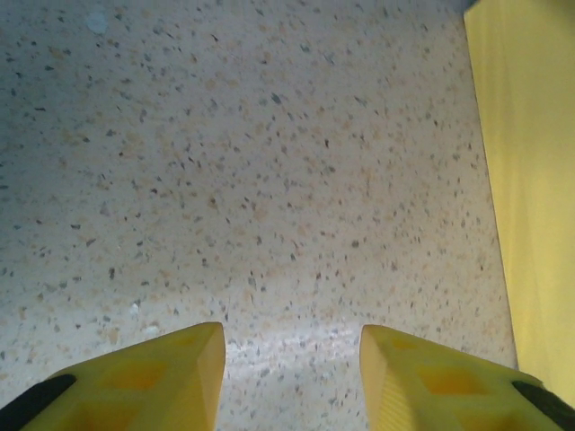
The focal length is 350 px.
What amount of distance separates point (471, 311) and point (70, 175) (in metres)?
0.199

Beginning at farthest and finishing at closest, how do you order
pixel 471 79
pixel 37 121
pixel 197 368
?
pixel 471 79 > pixel 37 121 > pixel 197 368

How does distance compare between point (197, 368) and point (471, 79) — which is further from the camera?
point (471, 79)

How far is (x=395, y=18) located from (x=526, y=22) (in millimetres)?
54

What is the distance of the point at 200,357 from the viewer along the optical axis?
0.239ft

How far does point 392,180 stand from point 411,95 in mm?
42

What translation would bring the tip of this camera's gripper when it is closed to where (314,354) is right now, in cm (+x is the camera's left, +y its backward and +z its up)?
(-1.1, -6.7, -3.0)

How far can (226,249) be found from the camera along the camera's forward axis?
0.147 metres

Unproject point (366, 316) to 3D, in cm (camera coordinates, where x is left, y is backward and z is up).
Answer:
(-3.8, -16.7, -4.9)

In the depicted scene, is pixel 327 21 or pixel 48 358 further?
pixel 327 21

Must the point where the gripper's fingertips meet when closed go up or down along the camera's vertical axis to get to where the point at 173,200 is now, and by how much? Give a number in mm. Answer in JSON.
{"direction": "up", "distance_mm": 40}

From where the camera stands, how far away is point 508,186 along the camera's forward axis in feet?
0.558

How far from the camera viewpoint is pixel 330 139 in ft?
0.517

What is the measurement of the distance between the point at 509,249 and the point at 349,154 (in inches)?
3.95

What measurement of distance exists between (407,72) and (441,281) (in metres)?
0.106

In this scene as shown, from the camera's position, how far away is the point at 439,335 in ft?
0.591

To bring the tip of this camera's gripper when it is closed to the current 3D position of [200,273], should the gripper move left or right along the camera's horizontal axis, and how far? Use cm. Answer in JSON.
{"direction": "left", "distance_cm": 3.7}

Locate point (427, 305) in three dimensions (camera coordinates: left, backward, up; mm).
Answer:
(-71, -177, -46)

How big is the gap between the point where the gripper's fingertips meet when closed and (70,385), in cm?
5.1

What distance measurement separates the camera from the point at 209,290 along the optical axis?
0.146 metres

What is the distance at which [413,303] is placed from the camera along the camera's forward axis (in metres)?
0.175

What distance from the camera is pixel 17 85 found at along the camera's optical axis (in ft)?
0.403

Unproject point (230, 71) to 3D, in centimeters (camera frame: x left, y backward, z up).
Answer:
(2.3, -14.4, 5.9)

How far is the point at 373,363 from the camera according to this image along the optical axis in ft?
0.261

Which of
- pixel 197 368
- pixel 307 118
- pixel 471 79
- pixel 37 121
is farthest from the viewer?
pixel 471 79

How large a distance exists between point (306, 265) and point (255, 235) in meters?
0.027

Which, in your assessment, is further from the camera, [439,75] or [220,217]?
[439,75]
